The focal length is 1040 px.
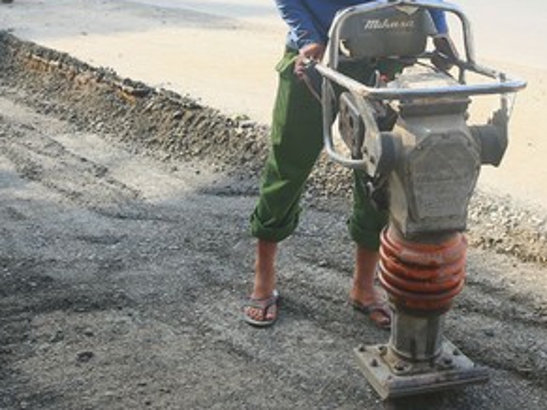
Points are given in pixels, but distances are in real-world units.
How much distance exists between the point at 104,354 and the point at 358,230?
103 cm

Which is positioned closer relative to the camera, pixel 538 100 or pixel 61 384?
pixel 61 384

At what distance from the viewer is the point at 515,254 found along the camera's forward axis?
4.67 meters

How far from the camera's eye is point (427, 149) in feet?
9.66

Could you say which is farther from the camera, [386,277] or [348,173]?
[348,173]

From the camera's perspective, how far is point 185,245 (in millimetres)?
4809

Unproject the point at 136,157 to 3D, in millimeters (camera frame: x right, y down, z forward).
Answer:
(-864, -302, 6512)

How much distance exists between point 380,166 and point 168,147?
149 inches

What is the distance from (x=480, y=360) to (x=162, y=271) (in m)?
1.47

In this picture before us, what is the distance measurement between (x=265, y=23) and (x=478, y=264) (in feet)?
25.3

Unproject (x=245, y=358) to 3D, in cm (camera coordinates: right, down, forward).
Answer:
(-10, 53, 367)

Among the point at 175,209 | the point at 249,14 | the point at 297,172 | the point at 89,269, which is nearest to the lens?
the point at 297,172

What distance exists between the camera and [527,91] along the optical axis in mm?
7578

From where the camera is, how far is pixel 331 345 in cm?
377

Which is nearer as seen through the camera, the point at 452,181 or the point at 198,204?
the point at 452,181

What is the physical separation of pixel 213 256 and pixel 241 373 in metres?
1.16

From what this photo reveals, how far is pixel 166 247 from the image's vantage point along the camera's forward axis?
188 inches

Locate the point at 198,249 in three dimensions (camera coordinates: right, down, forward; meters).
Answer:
(-0.34, 0.20, 4.76)

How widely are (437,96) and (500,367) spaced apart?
3.58 feet

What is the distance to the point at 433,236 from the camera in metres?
3.08

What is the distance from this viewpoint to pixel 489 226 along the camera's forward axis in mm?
4957

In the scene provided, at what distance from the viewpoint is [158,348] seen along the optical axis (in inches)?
147

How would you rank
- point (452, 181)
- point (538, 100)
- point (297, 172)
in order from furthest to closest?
point (538, 100), point (297, 172), point (452, 181)
